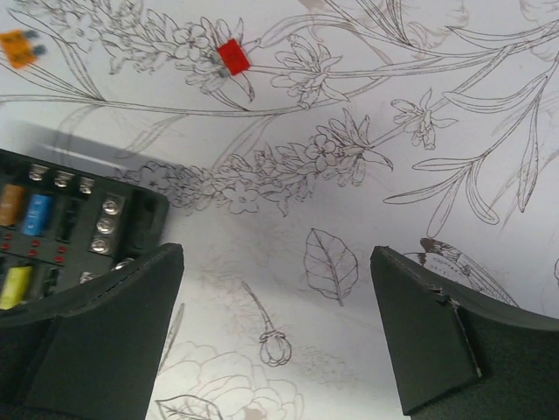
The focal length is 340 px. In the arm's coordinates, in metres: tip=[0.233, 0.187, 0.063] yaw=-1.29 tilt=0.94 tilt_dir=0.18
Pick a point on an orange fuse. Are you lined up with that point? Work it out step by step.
Orange fuse: at (12, 194)
Where the gripper would land if lowered vertically: (259, 247)
Offset right in the picture ≈ -0.118 m
Offset up in the picture ≈ 0.027 m
Picture right, in the arm's axes = (cos(yaw), sin(yaw)) = (cos(-1.29), sin(-1.29)) = (0.277, -0.961)
Picture up, in the arm's axes = (-sin(yaw), cos(yaw)) = (0.961, 0.277)
Move = offset right × picture right + offset up × picture up = -0.118 × (0.277, -0.961) + 0.027 × (0.961, 0.277) = (-0.007, 0.121) m
Target = tip + move = (0.233, 0.187) + (-0.007, 0.121) = (0.226, 0.308) m
Length of the move = √((-0.007)² + 0.121²) = 0.121 m
Lined up (within 0.02 m)? 0.121 ≥ 0.02, so no
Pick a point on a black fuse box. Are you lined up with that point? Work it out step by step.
Black fuse box: at (74, 225)
Where the gripper would land if lowered vertically: (259, 247)
Offset right in the picture ≈ -0.093 m
Offset up in the picture ≈ 0.012 m
Picture right, in the arm's axes = (cos(yaw), sin(yaw)) = (cos(-1.29), sin(-1.29)) = (0.277, -0.961)
Picture up, in the arm's axes = (-sin(yaw), cos(yaw)) = (0.961, 0.277)
Move = offset right × picture right + offset up × picture up = -0.093 × (0.277, -0.961) + 0.012 × (0.961, 0.277) = (-0.014, 0.093) m
Target = tip + move = (0.233, 0.187) + (-0.014, 0.093) = (0.219, 0.280) m
Length of the move = √((-0.014)² + 0.093²) = 0.094 m
Lined up (within 0.02 m)? 0.094 ≥ 0.02, so no
